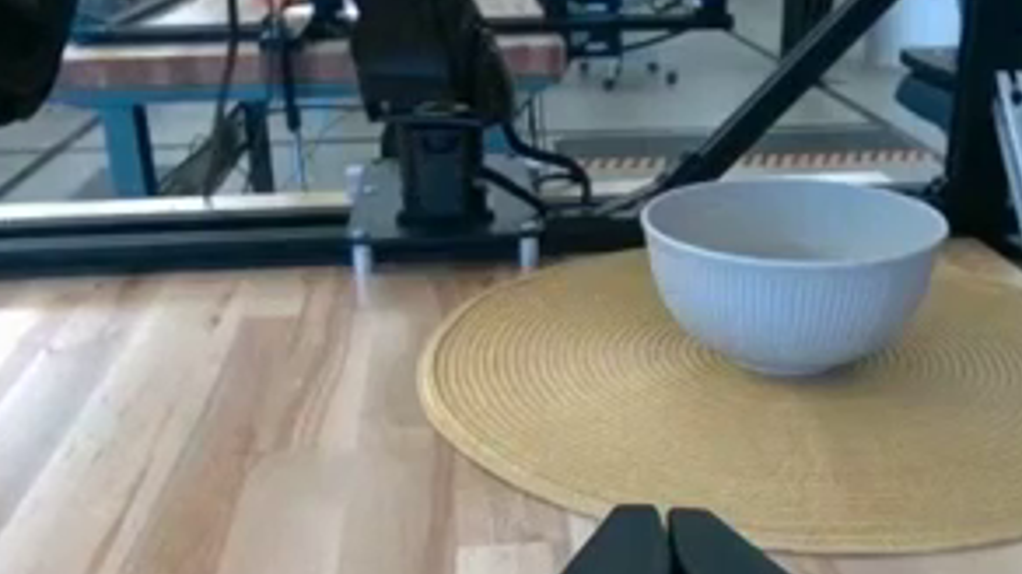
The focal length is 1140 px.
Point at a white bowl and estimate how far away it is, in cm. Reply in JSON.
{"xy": [841, 295], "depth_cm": 52.3}
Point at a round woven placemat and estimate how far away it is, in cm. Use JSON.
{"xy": [992, 432], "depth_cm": 52.1}
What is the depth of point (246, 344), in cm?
63.2
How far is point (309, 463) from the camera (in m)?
0.51
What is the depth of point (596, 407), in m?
0.55
